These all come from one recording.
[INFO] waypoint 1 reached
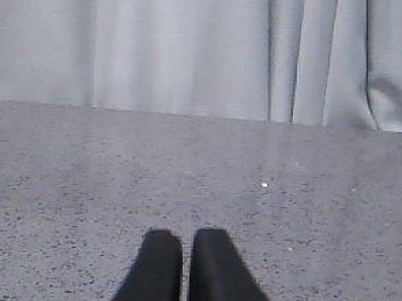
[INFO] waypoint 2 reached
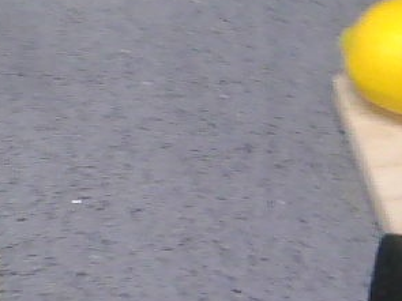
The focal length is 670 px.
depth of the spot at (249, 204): 37.3 cm
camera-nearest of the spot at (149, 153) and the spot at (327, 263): the spot at (327, 263)
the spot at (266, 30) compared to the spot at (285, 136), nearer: the spot at (285, 136)
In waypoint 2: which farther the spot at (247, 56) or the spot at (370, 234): the spot at (247, 56)
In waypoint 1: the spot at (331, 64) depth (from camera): 70.5 cm
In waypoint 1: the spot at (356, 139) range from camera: 68.9 cm
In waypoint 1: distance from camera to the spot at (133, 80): 73.0 cm
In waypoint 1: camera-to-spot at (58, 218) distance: 44.9 cm
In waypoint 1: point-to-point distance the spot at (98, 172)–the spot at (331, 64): 29.5 cm
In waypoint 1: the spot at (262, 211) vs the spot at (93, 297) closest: the spot at (93, 297)
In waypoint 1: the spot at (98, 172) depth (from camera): 53.9 cm
